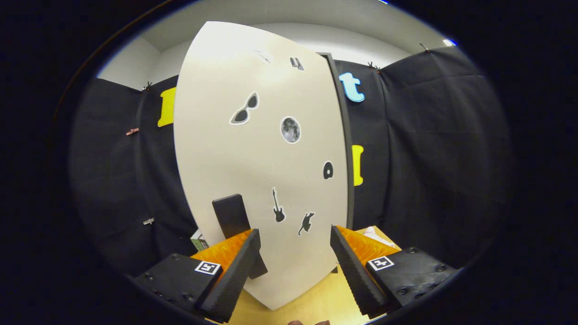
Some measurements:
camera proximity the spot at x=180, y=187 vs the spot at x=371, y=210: the spot at x=180, y=187
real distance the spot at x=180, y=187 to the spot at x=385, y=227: 165.7 centimetres
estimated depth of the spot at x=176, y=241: 74.6 centimetres
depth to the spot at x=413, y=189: 80.6 centimetres
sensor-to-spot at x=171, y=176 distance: 76.0 centimetres
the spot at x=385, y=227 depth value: 106.1 centimetres
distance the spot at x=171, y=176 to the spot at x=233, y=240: 94.9 centimetres
